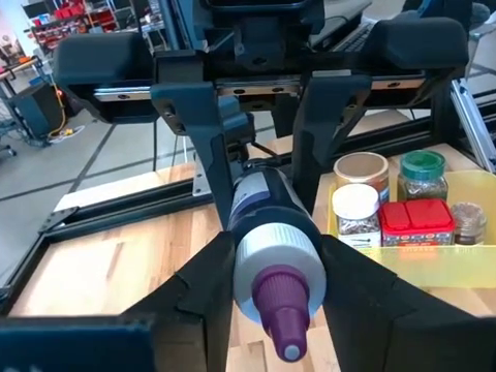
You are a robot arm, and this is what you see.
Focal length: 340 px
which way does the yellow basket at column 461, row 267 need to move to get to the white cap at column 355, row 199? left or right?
Left
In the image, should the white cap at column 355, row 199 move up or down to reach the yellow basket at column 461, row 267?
Down
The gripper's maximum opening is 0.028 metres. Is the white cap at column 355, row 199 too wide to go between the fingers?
Yes
